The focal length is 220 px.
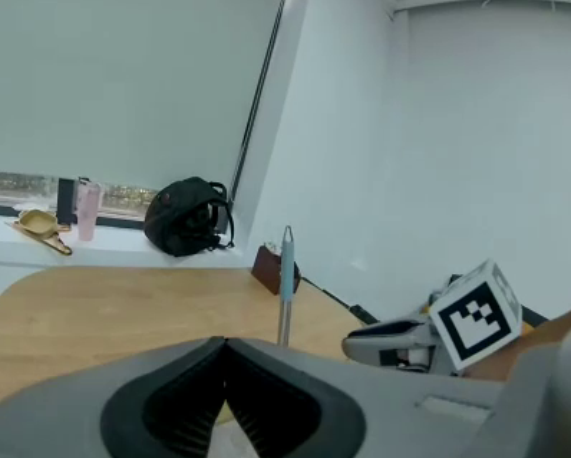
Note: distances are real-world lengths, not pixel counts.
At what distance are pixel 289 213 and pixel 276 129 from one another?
0.470m

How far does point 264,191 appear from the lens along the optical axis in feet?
3.672

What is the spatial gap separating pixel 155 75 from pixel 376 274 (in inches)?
75.76

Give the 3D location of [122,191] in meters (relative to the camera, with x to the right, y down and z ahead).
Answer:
(-0.836, -0.208, 0.912)

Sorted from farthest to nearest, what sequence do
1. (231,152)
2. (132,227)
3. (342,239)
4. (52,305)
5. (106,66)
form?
(342,239)
(231,152)
(132,227)
(106,66)
(52,305)

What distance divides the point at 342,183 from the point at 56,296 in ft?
5.280

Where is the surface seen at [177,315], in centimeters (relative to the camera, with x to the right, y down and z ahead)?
(-23.9, 20.1, 43.0)

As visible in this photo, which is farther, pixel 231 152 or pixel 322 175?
pixel 322 175

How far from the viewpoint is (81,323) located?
0.268m

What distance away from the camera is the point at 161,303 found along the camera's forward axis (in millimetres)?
442

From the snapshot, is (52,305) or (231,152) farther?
(231,152)

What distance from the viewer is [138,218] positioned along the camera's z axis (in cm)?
98.7

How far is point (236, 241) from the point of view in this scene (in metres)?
1.237

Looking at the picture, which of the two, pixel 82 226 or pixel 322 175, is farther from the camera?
pixel 322 175

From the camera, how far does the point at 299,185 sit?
127.2 centimetres

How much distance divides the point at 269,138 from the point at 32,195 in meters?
1.288

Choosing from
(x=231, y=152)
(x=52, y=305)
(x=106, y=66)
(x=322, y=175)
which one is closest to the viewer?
(x=52, y=305)

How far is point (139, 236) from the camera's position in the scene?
90.8 cm

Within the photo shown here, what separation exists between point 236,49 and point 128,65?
0.592 metres

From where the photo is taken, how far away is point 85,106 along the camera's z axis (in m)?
0.596

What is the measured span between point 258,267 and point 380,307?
4.262 ft

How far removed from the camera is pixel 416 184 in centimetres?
156.0

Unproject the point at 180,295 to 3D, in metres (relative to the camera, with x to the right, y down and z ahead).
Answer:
(-0.271, 0.178, 0.508)
